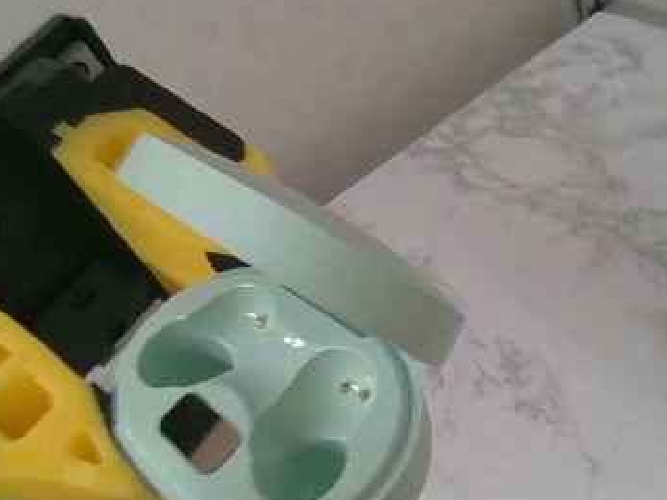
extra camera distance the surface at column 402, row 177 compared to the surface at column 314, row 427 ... 0.621 m
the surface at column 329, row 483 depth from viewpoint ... 0.106 m
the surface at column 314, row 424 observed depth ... 0.113 m
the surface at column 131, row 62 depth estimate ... 0.687 m
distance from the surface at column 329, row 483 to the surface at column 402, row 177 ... 0.640 m
